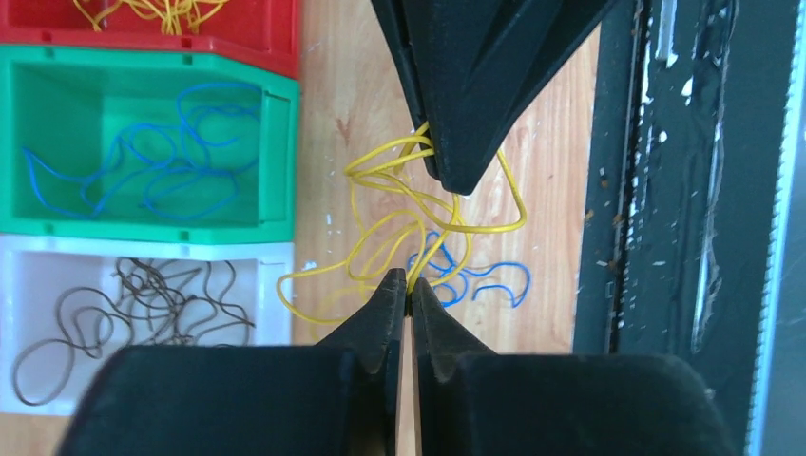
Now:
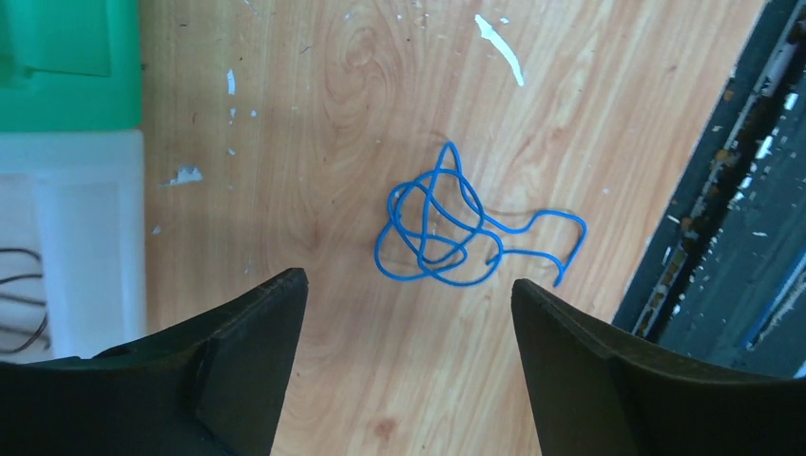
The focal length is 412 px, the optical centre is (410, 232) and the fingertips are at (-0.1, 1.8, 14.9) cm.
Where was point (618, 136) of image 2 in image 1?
[532, 216]
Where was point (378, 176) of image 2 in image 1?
[401, 253]
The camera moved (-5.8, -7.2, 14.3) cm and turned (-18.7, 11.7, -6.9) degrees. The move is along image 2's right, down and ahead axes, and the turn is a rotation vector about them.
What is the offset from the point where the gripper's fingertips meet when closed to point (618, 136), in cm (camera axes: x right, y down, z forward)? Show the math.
Match in image 1: (532, 216)
Lens distortion: small
Corrected for the turn = (532, 216) rotated by (18.7, -11.7, 6.9) degrees = (458, 88)
Shift in x = 458 - 618 = -160 px
Pixels from centre = 458 - 410 = 48 px
Depth = (focal length * move right - pixels from centre * move ahead) / shift = (412 * (-5.8) - 48 * 14.3) / (-160) = (-2389.6 - 686.4) / (-160) = -3076 / (-160) = 19.2 cm
Right of the camera = (x - centre x) * depth / focal length = (618 - 410) * 19.2 / 412 = 9.7 cm
Down from the camera = (y - centre y) * depth / focal length = (136 - 232) * 19.2 / 412 = -4.5 cm
From the fingertips = (right, down, depth) - fingertips = (9.7, -4.5, 19.2) - (-0.1, 1.8, 14.9) = (9.8, -6.3, 4.3) cm
Is that point where the fingertips would close? no
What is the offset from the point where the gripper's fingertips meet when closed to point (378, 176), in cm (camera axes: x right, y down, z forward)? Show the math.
Match in image 1: (401, 253)
Lens distortion: small
Corrected for the turn = (401, 253) rotated by (18.7, -11.7, 6.9) degrees = (319, 107)
Shift in y = 107 - 176 = -69 px
Pixels from centre = 107 - 232 = -125 px
Depth = (focal length * move down - pixels from centre * move ahead) / shift = (412 * (-7.2) - (-125) * 14.3) / (-69) = (-2966.4 - (-1787.5)) / (-69) = -1178.9 / (-69) = 17.1 cm
Right of the camera = (x - centre x) * depth / focal length = (378 - 410) * 17.1 / 412 = -1.3 cm
Down from the camera = (y - centre y) * depth / focal length = (176 - 232) * 17.1 / 412 = -2.3 cm
From the fingertips = (right, down, depth) - fingertips = (-1.3, -2.3, 17.1) - (-0.1, 1.8, 14.9) = (-1.2, -4.1, 2.2) cm
Is that point where the fingertips would close? no
